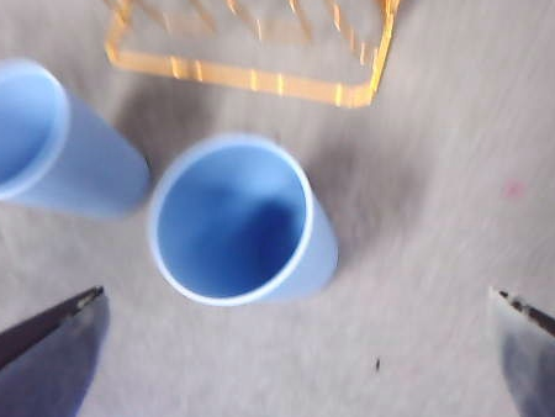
How far forward of the tool tip is the rack located at (267, 82), along the tool axis?
28.8 centimeters

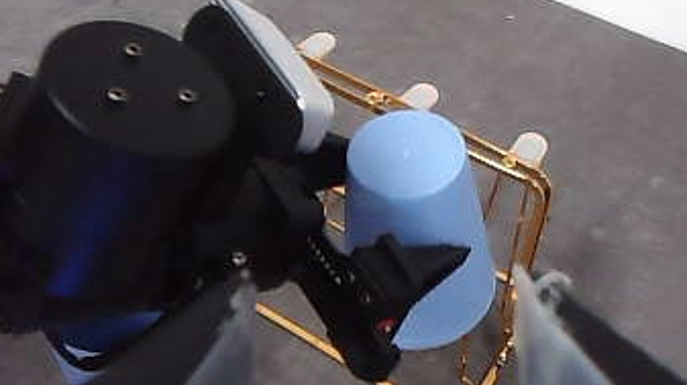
How far forward of the tool tip is the held cup located at (420, 214), along the tool axis?
18.4 centimeters

